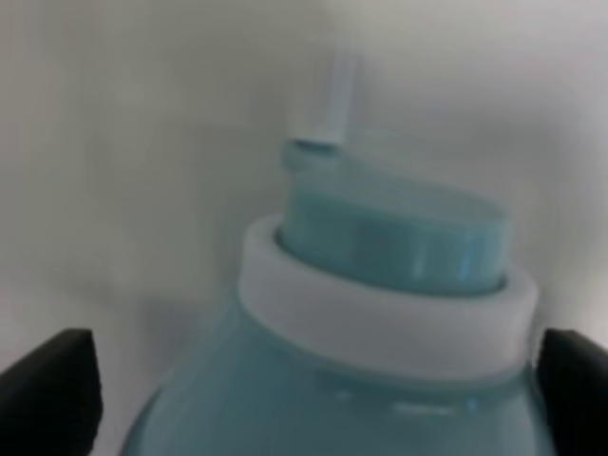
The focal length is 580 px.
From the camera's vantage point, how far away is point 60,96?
14.6 centimetres

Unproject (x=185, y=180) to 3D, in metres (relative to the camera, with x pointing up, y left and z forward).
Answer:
(0.012, 0.030, 0.145)

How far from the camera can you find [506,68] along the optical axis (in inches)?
5.07

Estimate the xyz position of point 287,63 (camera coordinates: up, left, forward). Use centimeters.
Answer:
(3.9, 0.4, 13.6)

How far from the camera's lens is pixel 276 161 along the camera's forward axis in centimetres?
14.1

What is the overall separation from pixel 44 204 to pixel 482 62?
0.114m

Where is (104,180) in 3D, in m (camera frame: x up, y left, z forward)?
(0.012, 0.051, 0.148)

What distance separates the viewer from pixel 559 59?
0.127 m

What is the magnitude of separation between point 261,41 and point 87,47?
1.70 inches

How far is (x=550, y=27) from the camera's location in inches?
4.96

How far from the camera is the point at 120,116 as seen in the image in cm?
14.4

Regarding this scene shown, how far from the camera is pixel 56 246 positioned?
0.505 ft

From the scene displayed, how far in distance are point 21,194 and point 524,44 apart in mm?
128

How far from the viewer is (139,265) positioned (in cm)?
15.1

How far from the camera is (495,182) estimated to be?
13.4 centimetres

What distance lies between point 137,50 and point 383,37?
5.9 cm

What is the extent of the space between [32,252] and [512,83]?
12.7cm

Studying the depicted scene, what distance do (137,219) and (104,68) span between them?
0.124 ft
